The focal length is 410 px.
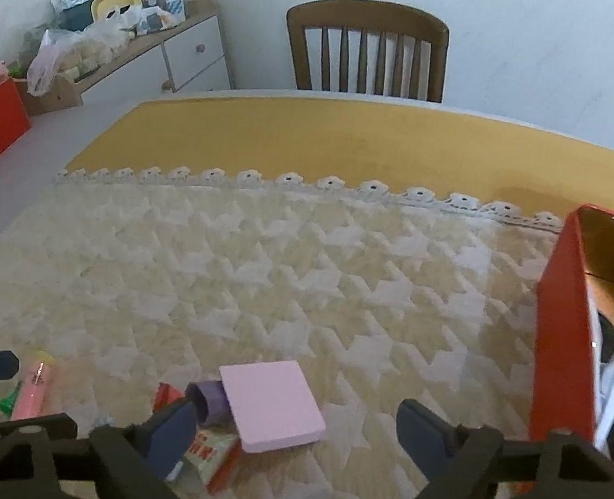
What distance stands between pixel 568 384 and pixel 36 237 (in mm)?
418

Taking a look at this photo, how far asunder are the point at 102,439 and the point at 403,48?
103.2 cm

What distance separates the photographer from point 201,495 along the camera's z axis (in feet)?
0.529

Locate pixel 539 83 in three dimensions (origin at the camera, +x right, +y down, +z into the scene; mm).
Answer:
(629, -478, 930)

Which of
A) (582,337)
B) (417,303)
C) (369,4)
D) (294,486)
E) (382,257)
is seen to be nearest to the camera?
(582,337)

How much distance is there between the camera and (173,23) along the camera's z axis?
88.4cm

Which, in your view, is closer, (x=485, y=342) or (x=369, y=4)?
(x=485, y=342)

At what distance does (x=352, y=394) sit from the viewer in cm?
19.7

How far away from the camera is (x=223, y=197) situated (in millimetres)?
330

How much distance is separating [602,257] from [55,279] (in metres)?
0.393

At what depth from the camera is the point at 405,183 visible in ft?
1.063

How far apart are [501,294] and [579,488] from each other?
19.9cm

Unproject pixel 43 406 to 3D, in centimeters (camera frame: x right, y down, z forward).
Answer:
(-16.2, 9.0, 19.9)

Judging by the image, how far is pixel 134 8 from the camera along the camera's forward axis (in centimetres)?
84.7

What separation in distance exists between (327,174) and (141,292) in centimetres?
17.5

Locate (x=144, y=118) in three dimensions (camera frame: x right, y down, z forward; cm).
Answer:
(-20.8, -17.7, 48.8)

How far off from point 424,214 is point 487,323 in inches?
3.97

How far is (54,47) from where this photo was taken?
574mm

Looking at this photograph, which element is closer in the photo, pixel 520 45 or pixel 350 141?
pixel 350 141

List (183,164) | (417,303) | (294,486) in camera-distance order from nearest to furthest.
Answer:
1. (294,486)
2. (417,303)
3. (183,164)

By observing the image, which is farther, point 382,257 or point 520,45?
point 520,45

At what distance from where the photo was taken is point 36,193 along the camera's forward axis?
0.396 meters

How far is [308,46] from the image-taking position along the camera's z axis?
1053mm
